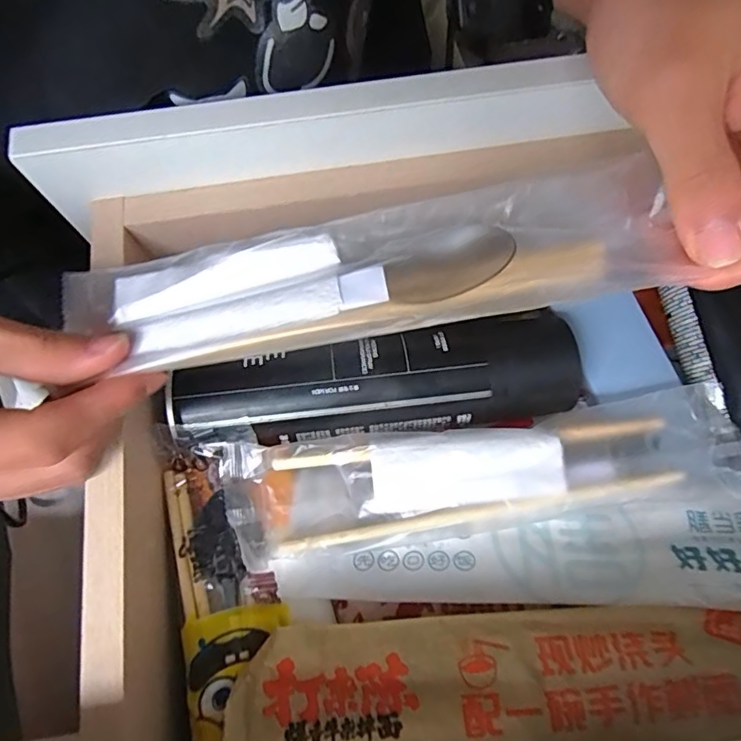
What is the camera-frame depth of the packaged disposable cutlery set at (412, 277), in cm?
19.5
